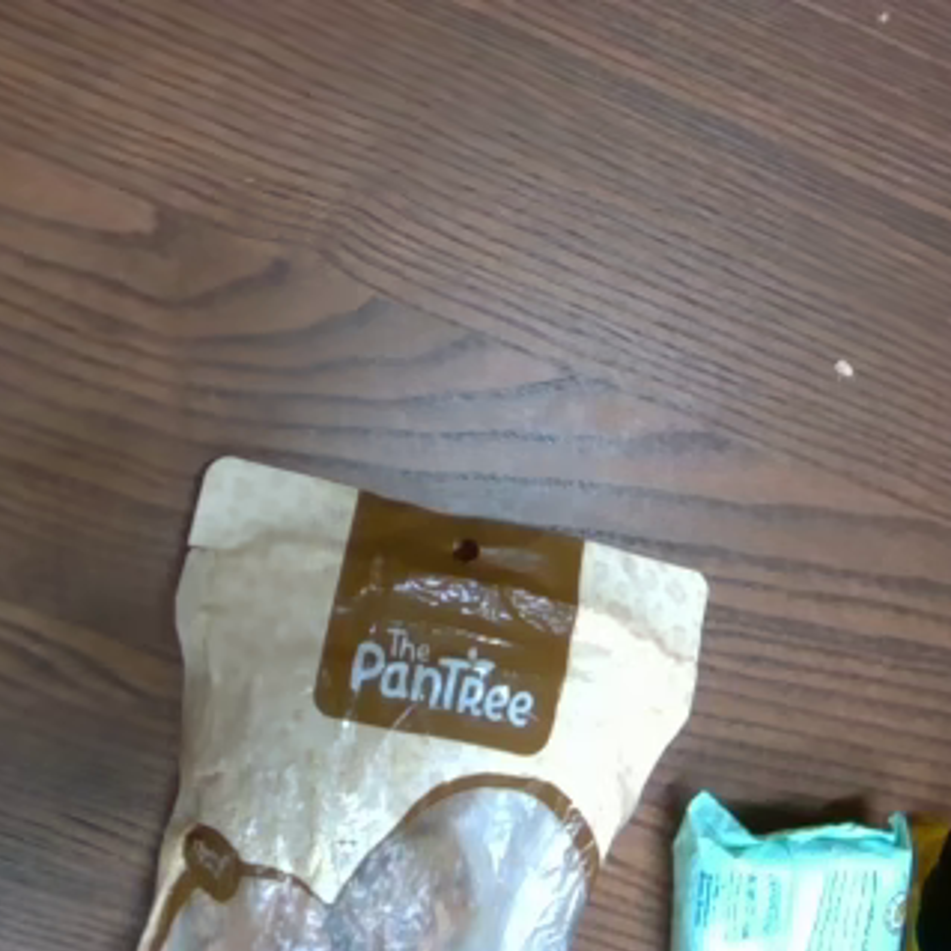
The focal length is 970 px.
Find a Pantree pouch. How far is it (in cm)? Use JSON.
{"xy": [442, 660], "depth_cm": 27.0}
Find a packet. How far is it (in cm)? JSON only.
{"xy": [794, 898], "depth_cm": 28.9}
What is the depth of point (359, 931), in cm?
26.9
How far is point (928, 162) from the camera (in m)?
0.31
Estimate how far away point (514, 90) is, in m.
0.29
